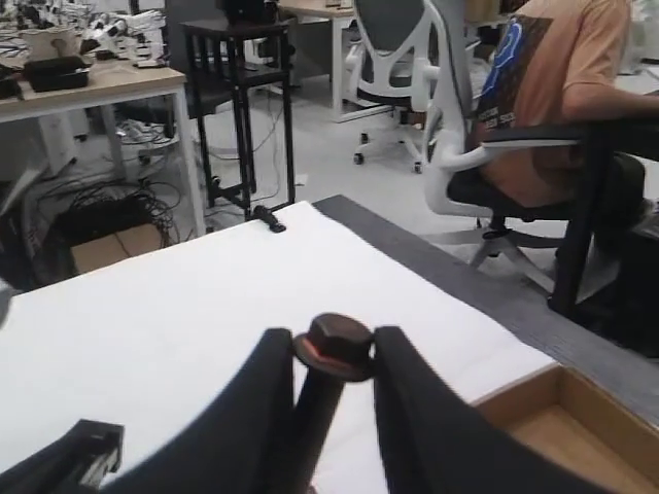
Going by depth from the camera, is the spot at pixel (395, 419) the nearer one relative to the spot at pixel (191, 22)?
yes
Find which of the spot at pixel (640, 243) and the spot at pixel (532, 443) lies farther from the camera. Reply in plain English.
The spot at pixel (640, 243) is more distant.
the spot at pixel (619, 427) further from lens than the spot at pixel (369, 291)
no
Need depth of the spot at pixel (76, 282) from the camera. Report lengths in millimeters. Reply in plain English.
The camera is 629 mm from the spot at pixel (76, 282).
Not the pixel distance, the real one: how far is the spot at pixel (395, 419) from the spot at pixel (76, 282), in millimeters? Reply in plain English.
Approximately 633 mm.
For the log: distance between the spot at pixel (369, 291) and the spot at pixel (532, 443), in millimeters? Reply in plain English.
I get 242 mm.
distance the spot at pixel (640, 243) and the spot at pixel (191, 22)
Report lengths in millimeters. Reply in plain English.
Straight line: 1885 mm.
